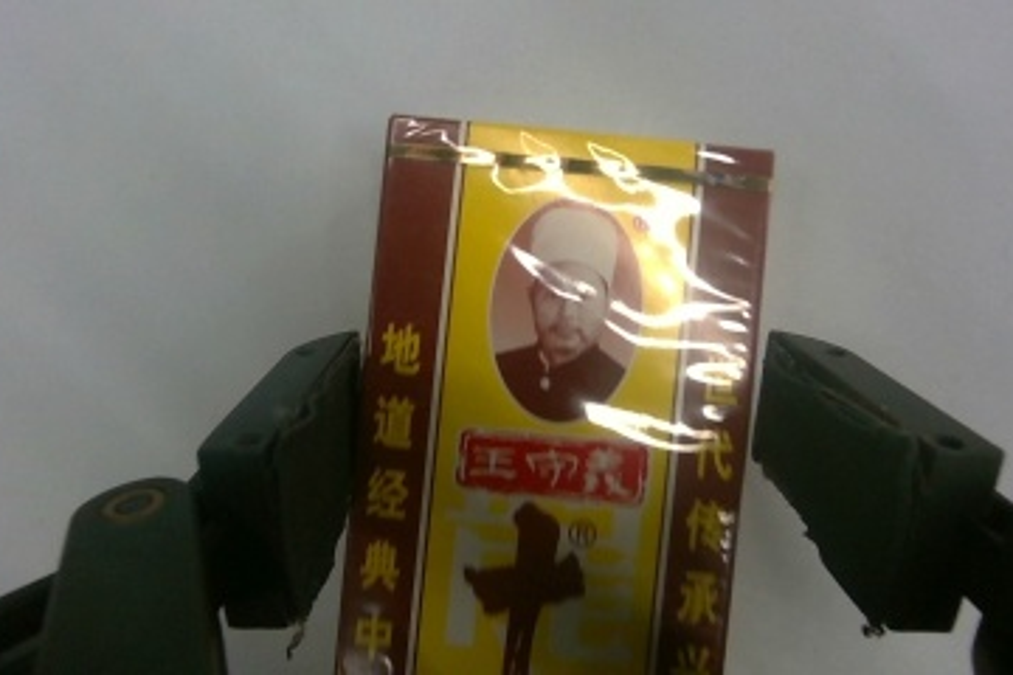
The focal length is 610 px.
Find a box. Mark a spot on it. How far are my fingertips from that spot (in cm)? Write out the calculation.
Where the fingertips would meet: at (556, 372), depth ≈ 11.2 cm
Box: at (555, 358), depth ≈ 8.0 cm
Forward = object depth − fingertip depth = 8.0 − 11.2 = -3.2 cm
Right of the fingertips ≈ -0.3 cm
Down from the fingertips ≈ -0.4 cm
Straight-line distance = √(forward² + right² + down²) = √((-3.2)² + (-0.3)² + (-0.4)²) = 3.2 cm
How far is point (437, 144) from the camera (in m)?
0.080
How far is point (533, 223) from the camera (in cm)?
8.0
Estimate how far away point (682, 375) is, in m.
0.080
